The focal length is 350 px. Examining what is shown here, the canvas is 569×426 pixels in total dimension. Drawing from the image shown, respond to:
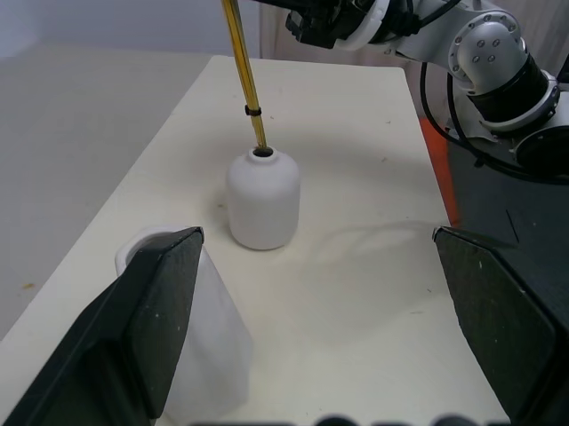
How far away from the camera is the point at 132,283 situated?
6.7cm

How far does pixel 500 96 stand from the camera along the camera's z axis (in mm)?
288

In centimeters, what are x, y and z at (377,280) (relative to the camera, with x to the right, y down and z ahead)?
(8.3, 6.0, 31.8)

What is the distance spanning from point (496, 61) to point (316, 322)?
9.97 inches

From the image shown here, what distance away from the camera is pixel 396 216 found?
1.245 feet

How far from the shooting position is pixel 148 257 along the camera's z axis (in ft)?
0.246

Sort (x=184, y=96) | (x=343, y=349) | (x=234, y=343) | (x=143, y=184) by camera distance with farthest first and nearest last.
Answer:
1. (x=184, y=96)
2. (x=143, y=184)
3. (x=343, y=349)
4. (x=234, y=343)

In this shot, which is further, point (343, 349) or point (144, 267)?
point (343, 349)

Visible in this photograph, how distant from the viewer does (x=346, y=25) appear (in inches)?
10.02

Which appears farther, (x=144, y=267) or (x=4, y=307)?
(x=4, y=307)

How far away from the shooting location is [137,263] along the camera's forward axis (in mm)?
74

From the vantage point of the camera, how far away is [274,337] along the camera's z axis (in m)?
0.277

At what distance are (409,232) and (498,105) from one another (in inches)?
5.55

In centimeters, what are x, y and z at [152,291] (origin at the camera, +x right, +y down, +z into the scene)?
(-2.6, 1.5, 6.7)

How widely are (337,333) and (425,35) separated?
24.9 centimetres

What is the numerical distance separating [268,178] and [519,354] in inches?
9.58

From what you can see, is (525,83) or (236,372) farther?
(525,83)

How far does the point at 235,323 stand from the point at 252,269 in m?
0.109

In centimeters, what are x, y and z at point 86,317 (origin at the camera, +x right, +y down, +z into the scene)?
(-3.6, 1.9, 6.3)

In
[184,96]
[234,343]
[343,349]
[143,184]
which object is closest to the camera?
[234,343]

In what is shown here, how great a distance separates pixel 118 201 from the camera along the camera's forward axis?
39.4cm

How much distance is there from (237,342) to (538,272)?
187mm

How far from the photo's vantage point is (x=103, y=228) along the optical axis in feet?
1.194
